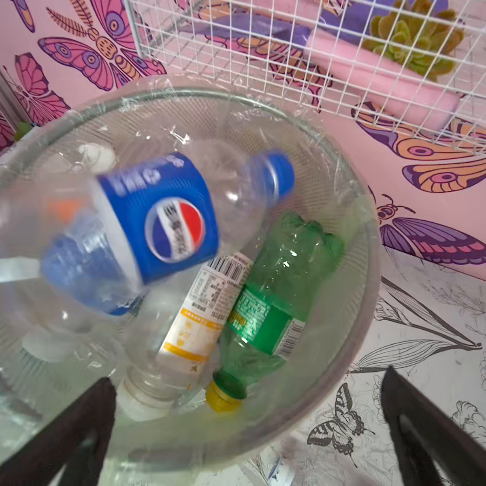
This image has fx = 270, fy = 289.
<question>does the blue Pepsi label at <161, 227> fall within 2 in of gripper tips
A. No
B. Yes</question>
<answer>A.</answer>
